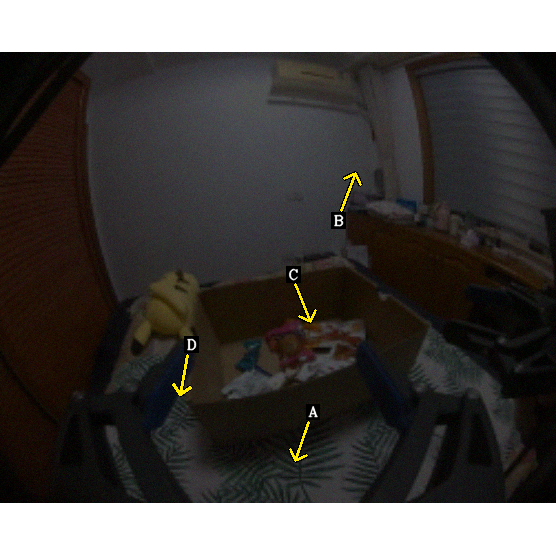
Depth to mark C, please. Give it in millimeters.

Approximately 454 millimetres

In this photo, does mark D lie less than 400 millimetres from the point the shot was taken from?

Yes

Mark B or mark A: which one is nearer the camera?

Mark A

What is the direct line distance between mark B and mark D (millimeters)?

Approximately 2400 millimetres

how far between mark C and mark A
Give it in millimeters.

Approximately 297 millimetres

